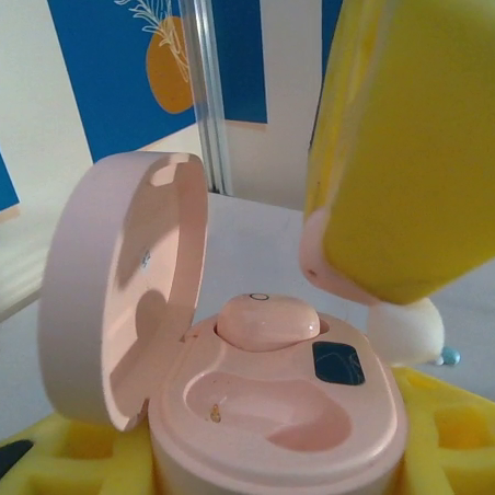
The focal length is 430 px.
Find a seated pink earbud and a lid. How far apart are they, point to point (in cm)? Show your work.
Seated pink earbud: at (256, 322), depth ≈ 8.1 cm
Lid: at (91, 330), depth ≈ 4.9 cm
Gap in the image plane ≈ 1.9 cm
Depth gap = 8.1 - 4.9 = 3.2 cm
Straight-line distance = √(gap in the image plane² + depth gap²) = √(1.9² + 3.2²) = 3.7 cm
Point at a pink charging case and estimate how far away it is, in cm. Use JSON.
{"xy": [268, 396], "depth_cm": 6.6}
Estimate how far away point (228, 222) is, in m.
0.745
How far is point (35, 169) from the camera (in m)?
0.573
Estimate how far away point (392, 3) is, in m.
0.039
